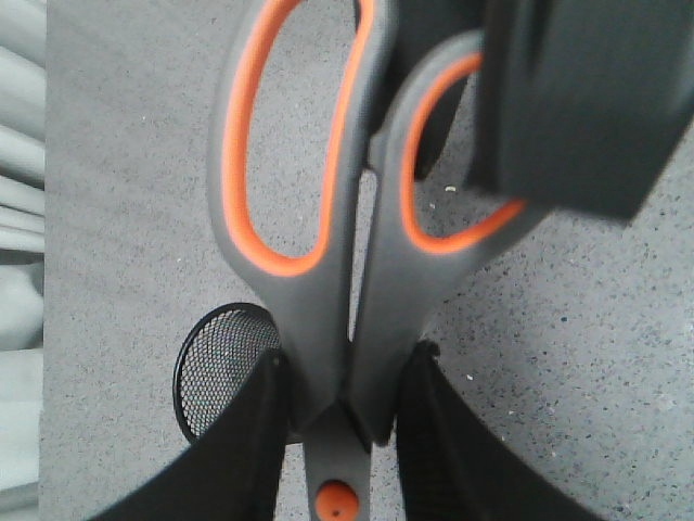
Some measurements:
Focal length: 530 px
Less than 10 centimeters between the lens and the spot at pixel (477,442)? yes
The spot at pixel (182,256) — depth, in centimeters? About 49.5 centimeters from the camera.
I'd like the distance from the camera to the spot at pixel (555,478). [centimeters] It's about 30.8 centimeters away.
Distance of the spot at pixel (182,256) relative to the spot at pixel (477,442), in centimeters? Best guess: 45.0 centimeters.
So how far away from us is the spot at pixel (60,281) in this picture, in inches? The camera is 22.3 inches from the spot at pixel (60,281).
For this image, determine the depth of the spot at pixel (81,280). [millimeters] It's about 551 millimeters away.
